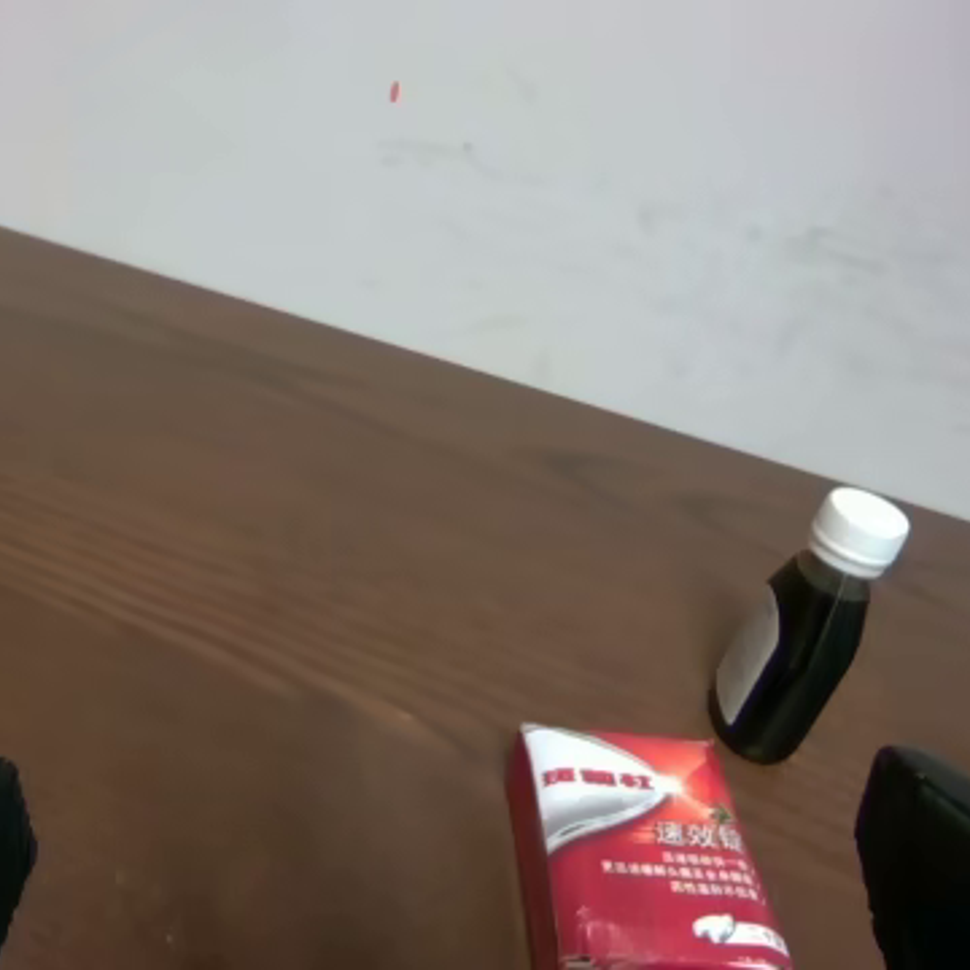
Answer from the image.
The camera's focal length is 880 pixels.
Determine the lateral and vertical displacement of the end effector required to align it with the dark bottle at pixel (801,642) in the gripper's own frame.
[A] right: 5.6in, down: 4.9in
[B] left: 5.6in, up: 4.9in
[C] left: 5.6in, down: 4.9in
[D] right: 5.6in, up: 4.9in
A
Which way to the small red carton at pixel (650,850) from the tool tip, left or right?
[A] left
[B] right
B
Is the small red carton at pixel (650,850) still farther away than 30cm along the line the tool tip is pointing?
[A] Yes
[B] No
B
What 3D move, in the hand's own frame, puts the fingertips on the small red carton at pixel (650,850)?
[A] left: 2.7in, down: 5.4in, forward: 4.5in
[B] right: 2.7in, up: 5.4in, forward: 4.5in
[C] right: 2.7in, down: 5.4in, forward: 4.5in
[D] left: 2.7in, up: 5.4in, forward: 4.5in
C
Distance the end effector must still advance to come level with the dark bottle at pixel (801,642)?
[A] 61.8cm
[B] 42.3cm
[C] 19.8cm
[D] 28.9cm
C
